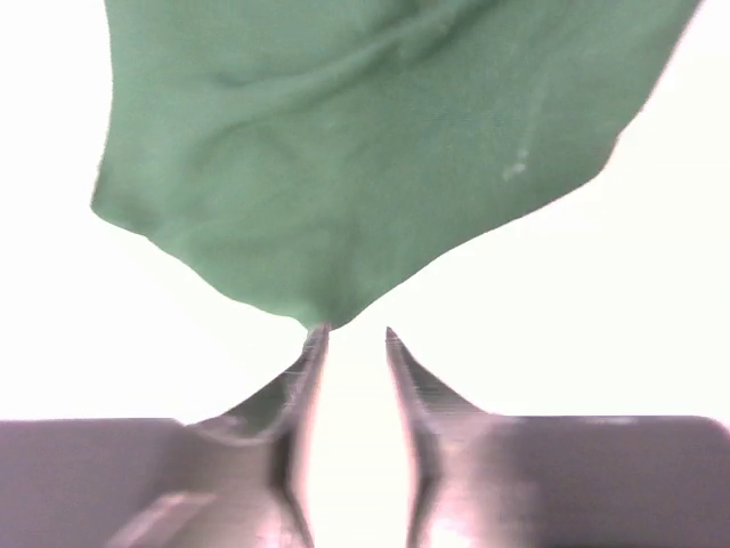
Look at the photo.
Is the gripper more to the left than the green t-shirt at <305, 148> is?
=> no
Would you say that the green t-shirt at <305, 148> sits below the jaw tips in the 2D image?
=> no
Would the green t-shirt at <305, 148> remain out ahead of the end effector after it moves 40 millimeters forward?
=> yes
